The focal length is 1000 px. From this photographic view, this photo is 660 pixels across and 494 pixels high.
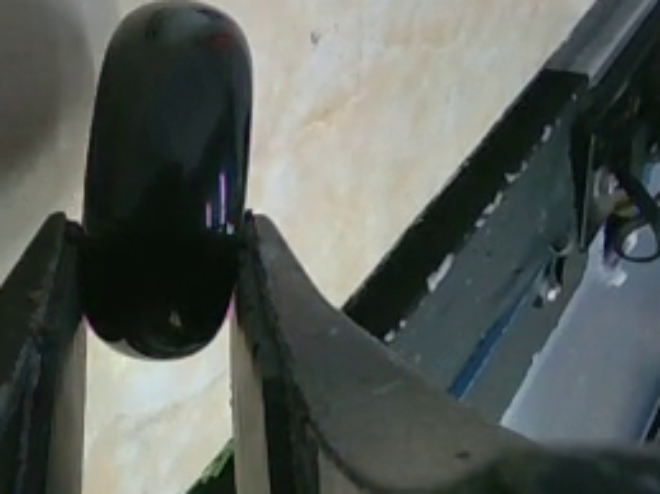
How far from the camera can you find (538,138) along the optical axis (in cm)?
39.7

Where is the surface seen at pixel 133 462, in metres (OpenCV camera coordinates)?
(-0.040, 0.044, 0.207)

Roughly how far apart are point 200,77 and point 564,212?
34.2cm

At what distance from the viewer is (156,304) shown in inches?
4.87

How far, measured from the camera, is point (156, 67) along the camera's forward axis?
0.390 feet

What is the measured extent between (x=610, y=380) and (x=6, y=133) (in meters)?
0.568

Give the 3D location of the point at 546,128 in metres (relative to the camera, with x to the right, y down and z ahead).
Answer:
(0.082, -0.047, 0.401)

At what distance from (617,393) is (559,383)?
17.8 centimetres

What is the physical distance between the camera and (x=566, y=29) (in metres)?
0.394

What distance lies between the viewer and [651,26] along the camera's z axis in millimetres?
487

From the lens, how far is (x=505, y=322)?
1.338 ft

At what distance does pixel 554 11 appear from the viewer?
0.371 meters

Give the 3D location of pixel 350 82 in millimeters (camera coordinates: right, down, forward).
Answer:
(5, -40, 242)

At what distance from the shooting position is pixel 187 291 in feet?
0.406

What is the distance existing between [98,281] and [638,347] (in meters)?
0.641

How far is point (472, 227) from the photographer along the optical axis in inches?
14.08

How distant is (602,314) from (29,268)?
1.657 ft
